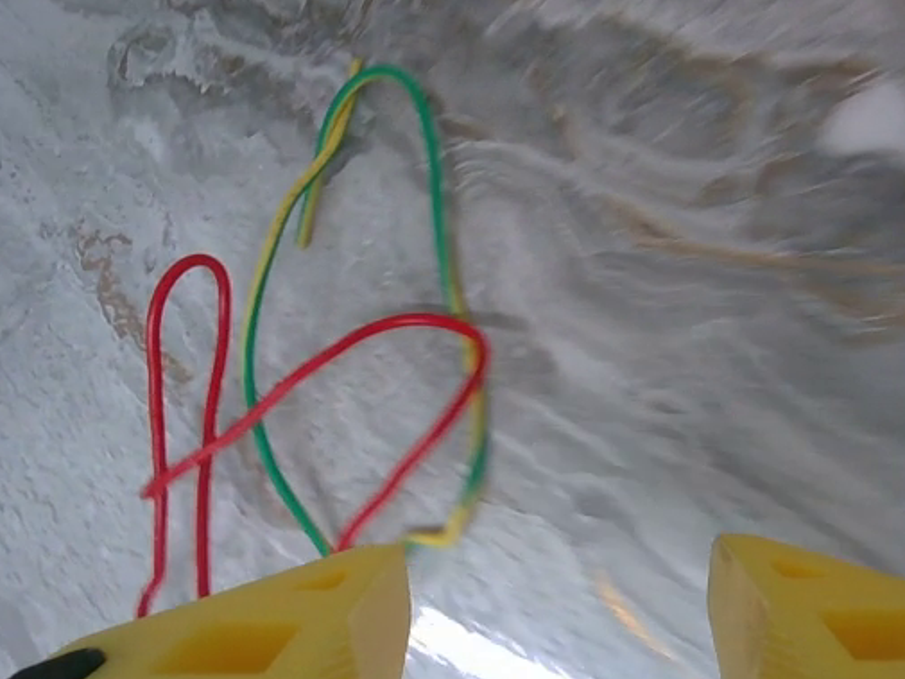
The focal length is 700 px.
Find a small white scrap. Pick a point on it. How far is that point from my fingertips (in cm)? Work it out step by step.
Where the fingertips would meet: at (558, 573), depth ≈ 9.3 cm
Small white scrap: at (889, 120), depth ≈ 13.9 cm
Ahead = object depth − fingertip depth = 13.9 − 9.3 = 4.6 cm
Right of the fingertips ≈ 6.7 cm
Down from the fingertips ≈ -7.3 cm
Total distance = √(ahead² + right² + down²) = √(4.6² + 6.7² + (-7.3)²) = 10.9 cm
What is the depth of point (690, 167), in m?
0.151
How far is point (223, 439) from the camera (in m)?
0.162
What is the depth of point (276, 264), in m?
0.187
